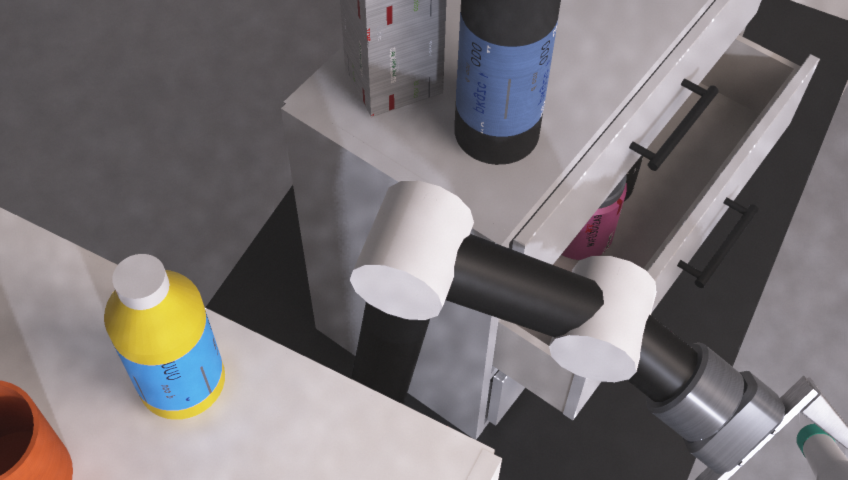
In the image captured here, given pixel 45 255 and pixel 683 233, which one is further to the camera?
pixel 683 233

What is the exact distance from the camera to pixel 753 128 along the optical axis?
1.200 m

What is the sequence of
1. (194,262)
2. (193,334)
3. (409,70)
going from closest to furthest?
1. (193,334)
2. (409,70)
3. (194,262)

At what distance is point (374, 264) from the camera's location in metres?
0.687

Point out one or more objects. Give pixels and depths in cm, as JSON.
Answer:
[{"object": "bottle", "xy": [164, 338], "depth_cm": 64.7}]

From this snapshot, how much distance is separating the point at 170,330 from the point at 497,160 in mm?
389

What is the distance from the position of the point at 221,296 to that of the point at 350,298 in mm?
237

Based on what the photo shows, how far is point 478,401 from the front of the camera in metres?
1.177

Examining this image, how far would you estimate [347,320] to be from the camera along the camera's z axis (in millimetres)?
1254

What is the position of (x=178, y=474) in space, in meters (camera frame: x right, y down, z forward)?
(-0.159, 0.152, 0.710)

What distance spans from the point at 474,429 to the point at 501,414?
1.40 inches

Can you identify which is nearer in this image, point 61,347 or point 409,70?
point 61,347

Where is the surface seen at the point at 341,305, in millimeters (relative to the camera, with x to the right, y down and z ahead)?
(-93, 74, 1233)

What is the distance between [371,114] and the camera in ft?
3.205

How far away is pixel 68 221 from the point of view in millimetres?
2465

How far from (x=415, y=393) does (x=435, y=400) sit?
34 millimetres

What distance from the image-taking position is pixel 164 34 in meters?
2.770

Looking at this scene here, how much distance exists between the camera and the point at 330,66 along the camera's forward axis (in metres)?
1.013
